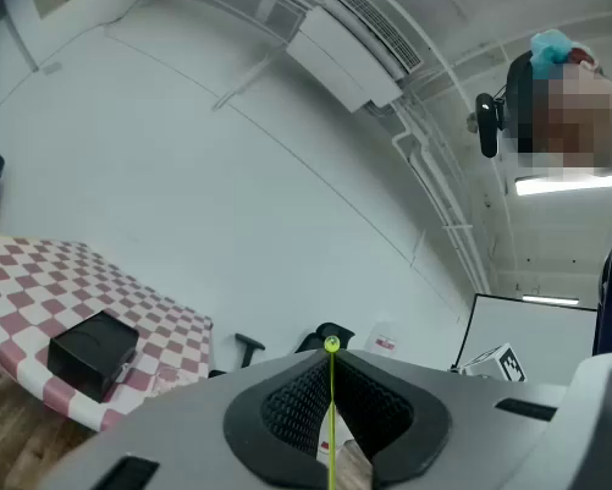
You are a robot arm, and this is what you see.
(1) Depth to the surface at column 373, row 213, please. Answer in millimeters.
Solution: 1805 millimeters.
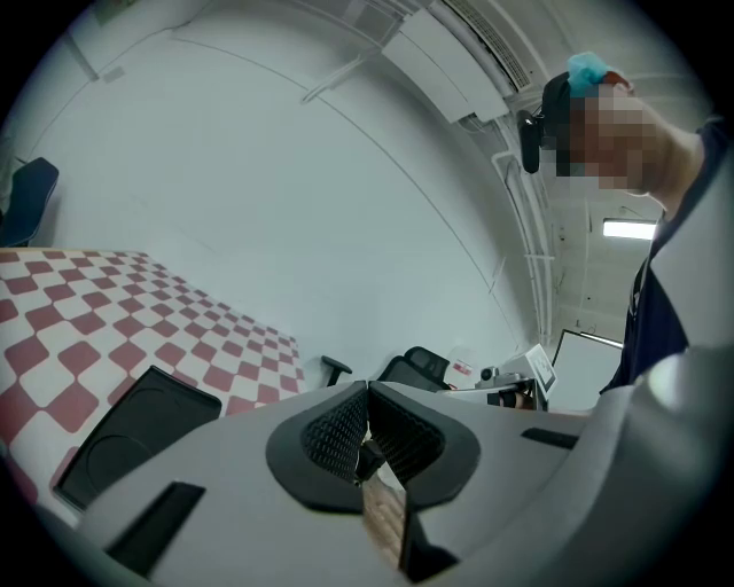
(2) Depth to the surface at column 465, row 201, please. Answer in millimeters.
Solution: 1449 millimeters.
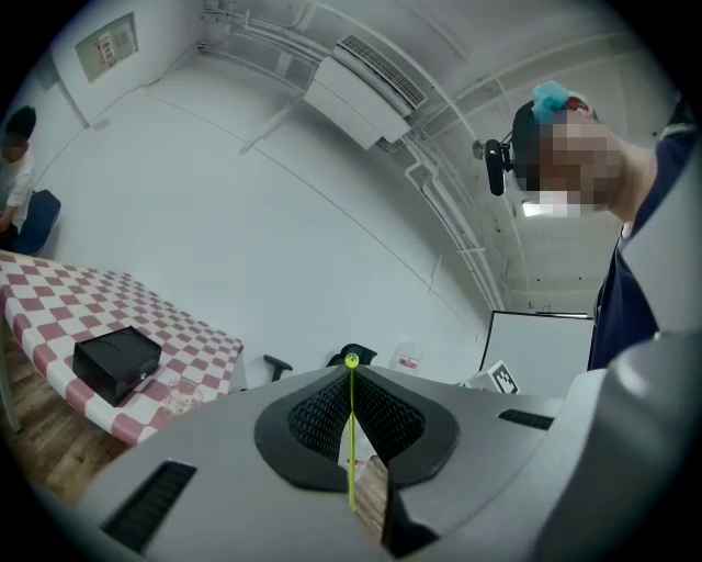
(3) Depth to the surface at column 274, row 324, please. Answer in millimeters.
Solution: 1153 millimeters.
